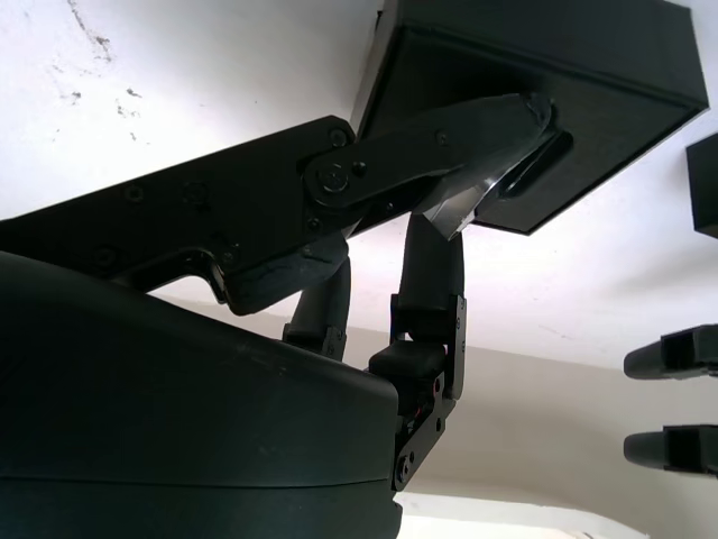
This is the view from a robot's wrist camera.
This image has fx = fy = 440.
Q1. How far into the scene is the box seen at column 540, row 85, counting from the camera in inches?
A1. roughly 4.6 inches

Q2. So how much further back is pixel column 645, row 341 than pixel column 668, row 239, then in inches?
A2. roughly 9.6 inches

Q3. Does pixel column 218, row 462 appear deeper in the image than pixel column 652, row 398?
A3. no

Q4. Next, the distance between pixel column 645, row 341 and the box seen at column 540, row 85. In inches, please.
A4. roughly 19.8 inches

